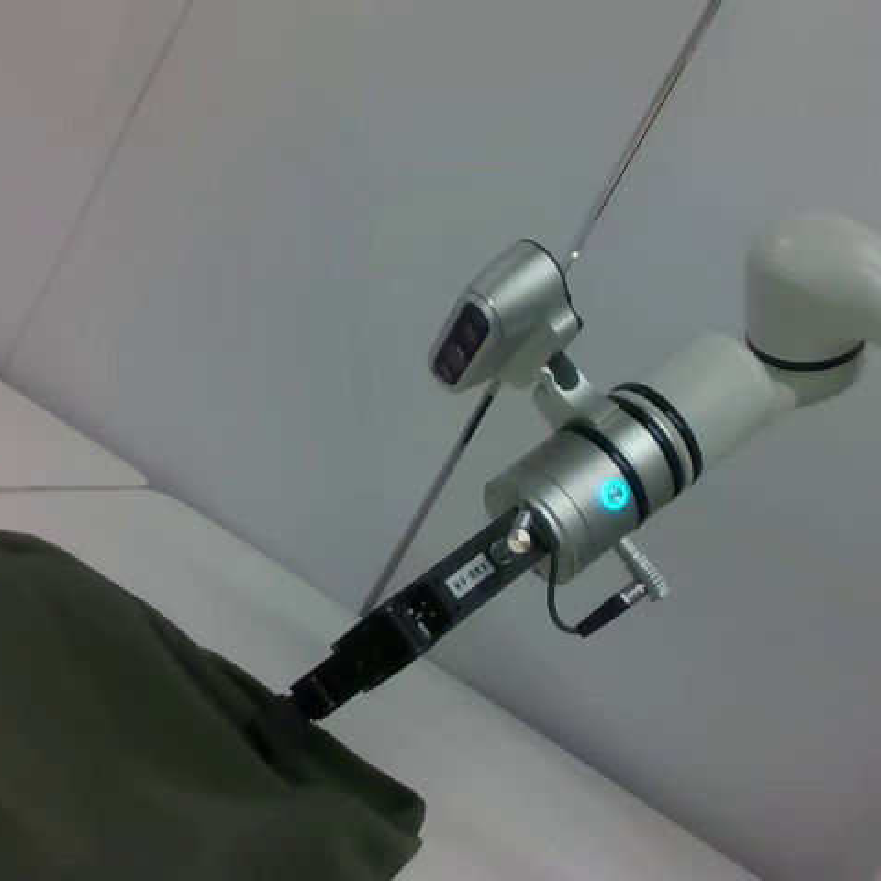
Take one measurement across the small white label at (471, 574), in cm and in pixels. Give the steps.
Real span ~ 2.1 cm
Endpoints: (452, 589), (489, 561)
Span in pixels = sqrt((489 - 452)**2 + (589 - 561)**2) = 46 px
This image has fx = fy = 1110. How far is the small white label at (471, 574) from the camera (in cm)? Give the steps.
Distance = focal length * real span / span in pixels = 1110 * 2.1 / 46 = 50.7 cm
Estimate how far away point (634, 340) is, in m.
0.829
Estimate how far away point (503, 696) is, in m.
0.846
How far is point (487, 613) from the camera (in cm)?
85.3
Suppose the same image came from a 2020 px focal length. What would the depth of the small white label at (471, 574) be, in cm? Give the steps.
Distance = focal length * real span / span in pixels = 2020 * 2.1 / 46 = 92.2 cm
